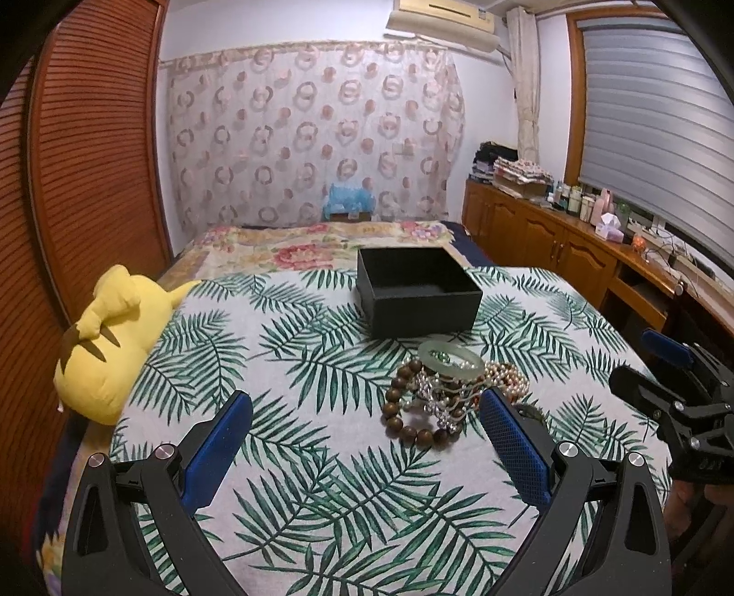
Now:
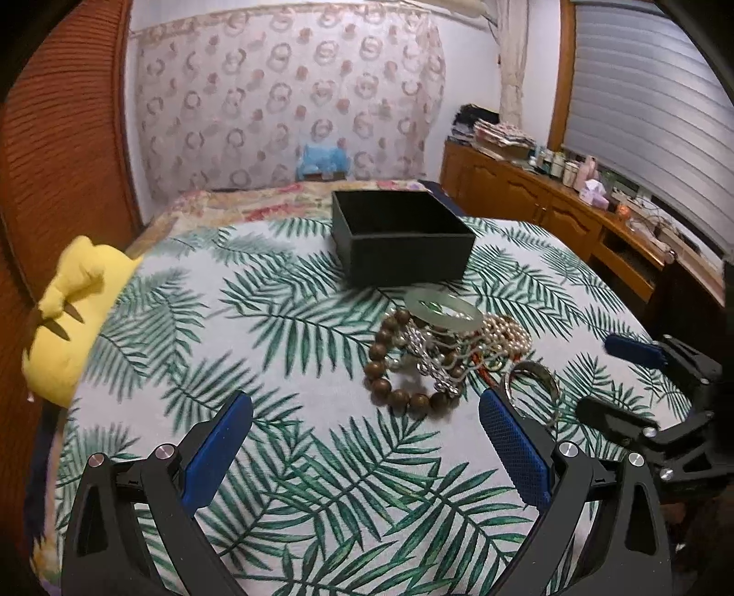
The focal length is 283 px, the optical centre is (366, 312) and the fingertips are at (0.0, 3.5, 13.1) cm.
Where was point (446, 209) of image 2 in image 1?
[459, 266]
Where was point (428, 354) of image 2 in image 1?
[434, 398]
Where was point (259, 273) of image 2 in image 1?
[294, 322]
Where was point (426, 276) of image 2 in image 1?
[439, 328]
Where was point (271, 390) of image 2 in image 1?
[304, 423]
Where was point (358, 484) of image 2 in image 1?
[372, 499]
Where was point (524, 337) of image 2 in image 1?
[521, 382]
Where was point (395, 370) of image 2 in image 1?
[407, 410]
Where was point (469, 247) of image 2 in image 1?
[477, 303]
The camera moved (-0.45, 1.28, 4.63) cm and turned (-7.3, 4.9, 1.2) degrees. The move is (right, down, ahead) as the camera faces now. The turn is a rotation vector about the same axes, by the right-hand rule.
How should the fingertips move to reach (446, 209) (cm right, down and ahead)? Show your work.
In image 1: (459, 266)
Lens distortion: too large to triangulate
Depth ≈ 30.7 cm
Right of the camera ≈ 9.3 cm
Down from the camera ≈ -12.0 cm
Offset = (right, down, depth) - fingertips = (9.3, -12.0, 30.7) - (0.0, 3.5, 13.1) = (9.3, -15.5, 17.6) cm
If I closed now, would that point be between the fingertips? no
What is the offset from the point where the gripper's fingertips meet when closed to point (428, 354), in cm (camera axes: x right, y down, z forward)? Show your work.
In image 1: (434, 398)
Lens distortion: too large to triangulate
Depth ≈ 18.2 cm
Right of the camera = (x - centre x) * depth / focal length = (428 - 366) * 18.2 / 283 = 4.0 cm
Down from the camera = (y - centre y) * depth / focal length = (354 - 312) * 18.2 / 283 = 2.7 cm
Offset = (right, down, depth) - fingertips = (4.0, 2.7, 18.2) - (0.0, 3.5, 13.1) = (4.0, -0.8, 5.1) cm
If I closed now, would that point be between the fingertips? no
